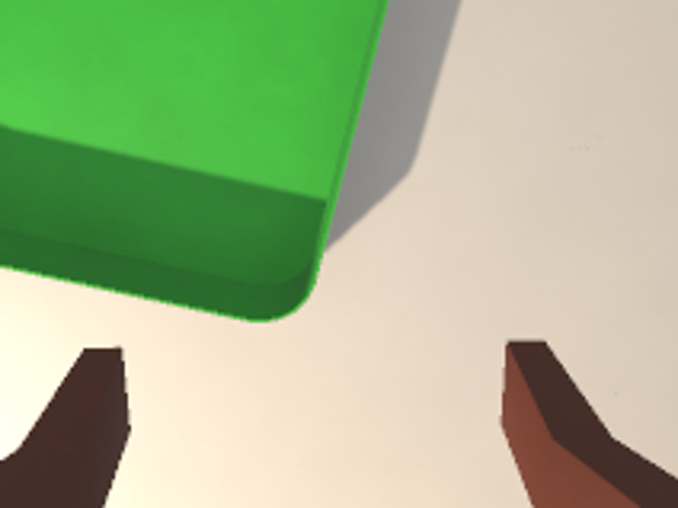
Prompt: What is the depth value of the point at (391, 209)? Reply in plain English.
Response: Somewhere near 19.0 inches.

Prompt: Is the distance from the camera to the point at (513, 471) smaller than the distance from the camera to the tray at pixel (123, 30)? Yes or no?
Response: no

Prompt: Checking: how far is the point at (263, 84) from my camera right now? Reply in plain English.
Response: 17.5 inches from the camera.

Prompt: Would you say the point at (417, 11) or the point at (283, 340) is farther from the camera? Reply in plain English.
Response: The more distant is the point at (283, 340).

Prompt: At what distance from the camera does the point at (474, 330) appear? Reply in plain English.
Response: Looks like 20.5 inches.

